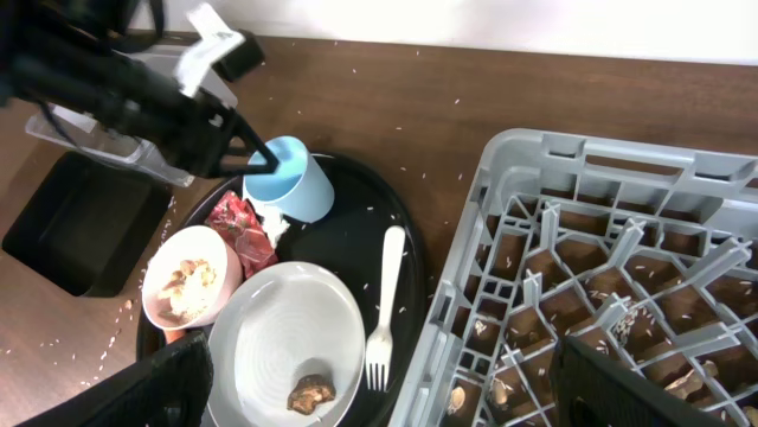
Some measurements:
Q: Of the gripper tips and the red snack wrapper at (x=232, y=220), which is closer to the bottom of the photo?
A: The gripper tips are closer to the bottom edge than the red snack wrapper at (x=232, y=220).
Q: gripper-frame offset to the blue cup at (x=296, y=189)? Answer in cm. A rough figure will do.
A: Measured from the fingertips in the gripper frame, the blue cup at (x=296, y=189) lies 8 centimetres to the left, 7 centimetres down and 29 centimetres forward.
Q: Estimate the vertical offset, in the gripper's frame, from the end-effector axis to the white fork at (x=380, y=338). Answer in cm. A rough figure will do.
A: The up/down move of the end effector in its own frame that lines it up with the white fork at (x=380, y=338) is 19 centimetres down.
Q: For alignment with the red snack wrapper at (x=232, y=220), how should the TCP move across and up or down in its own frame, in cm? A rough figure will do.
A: Move the gripper 19 centimetres to the left and 14 centimetres down.
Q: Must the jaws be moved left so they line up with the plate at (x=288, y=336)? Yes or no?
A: yes
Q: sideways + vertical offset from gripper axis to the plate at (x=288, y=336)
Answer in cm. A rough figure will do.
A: The in-plane displacement from the gripper axis to the plate at (x=288, y=336) amounts to 9 centimetres to the left and 22 centimetres down.
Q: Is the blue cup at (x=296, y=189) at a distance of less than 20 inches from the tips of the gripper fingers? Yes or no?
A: yes
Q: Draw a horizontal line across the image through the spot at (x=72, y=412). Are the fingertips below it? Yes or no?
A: No.
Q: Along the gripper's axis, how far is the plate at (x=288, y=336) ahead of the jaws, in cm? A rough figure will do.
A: That'd be 24 centimetres.
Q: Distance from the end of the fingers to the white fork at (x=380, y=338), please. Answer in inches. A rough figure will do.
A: About 11 inches.
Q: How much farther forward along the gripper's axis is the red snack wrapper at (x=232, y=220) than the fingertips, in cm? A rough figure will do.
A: The red snack wrapper at (x=232, y=220): 37 centimetres.
